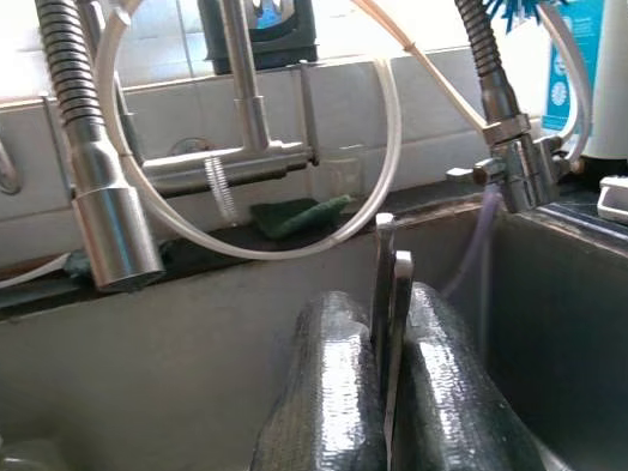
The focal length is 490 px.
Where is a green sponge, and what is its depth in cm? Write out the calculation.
Location: (279, 221)
Endpoints: (256, 223), (340, 213)
Span in the image = √((340 - 256)² + (223 - 213)²) = 85 px
True span ≈ 7.1 cm
Distance = focal length · true span / span in the image = 490 · 7.1 / 85 = 40.9 cm
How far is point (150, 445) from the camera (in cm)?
39.6
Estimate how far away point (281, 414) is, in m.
0.068
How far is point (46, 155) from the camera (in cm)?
36.0
